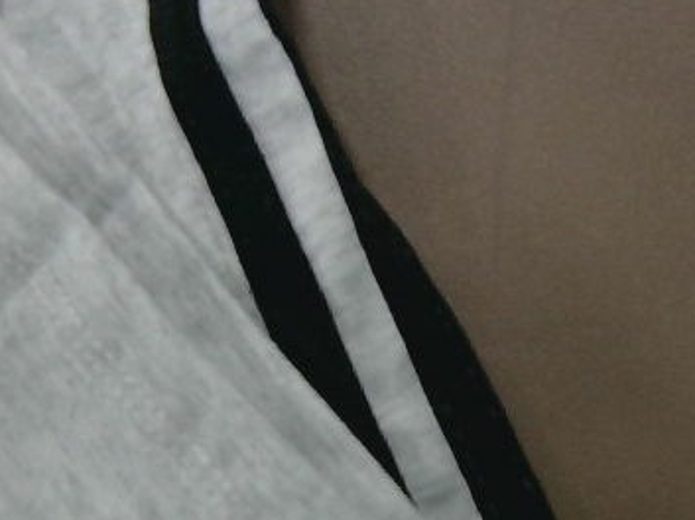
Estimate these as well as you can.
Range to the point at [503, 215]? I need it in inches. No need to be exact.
6 inches
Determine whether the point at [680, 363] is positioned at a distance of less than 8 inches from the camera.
yes
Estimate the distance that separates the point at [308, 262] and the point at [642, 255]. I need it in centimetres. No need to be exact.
6 centimetres
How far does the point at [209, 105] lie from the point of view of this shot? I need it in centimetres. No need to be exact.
17 centimetres
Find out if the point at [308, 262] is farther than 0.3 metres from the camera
no
